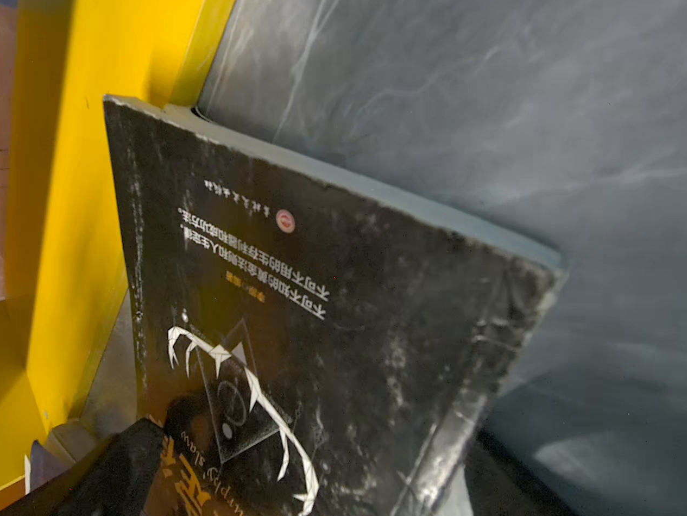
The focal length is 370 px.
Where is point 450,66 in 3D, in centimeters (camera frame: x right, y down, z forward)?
(2.5, -4.3, 9.0)

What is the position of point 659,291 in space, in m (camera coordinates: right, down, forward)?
(0.058, 0.006, 0.077)

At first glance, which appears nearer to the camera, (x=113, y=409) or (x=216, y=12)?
(x=216, y=12)

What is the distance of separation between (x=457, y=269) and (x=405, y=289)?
1.2 cm

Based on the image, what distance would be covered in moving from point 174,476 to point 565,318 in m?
0.18

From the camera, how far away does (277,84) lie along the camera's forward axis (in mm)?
120

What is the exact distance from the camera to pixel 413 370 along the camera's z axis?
3.55 inches

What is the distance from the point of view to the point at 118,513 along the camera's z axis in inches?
3.39

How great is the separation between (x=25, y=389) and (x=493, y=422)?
0.50 metres

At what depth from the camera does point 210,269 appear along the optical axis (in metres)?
0.12

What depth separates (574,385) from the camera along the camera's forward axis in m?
0.09

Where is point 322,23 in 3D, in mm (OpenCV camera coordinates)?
(-7, -65, 106)

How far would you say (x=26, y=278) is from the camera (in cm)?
32.1

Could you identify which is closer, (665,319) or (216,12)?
(665,319)

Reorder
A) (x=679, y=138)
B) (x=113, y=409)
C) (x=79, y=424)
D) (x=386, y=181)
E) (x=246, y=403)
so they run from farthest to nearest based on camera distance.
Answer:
(x=79, y=424)
(x=113, y=409)
(x=246, y=403)
(x=386, y=181)
(x=679, y=138)

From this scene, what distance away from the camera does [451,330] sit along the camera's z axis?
8.3cm

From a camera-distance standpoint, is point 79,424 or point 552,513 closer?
point 552,513

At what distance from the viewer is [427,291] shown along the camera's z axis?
8.4 cm

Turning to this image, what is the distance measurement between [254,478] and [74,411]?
0.887ft

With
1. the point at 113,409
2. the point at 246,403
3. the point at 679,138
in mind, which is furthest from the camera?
the point at 113,409

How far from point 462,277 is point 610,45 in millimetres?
48

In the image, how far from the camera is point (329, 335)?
0.10 m

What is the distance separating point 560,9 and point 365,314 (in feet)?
0.23
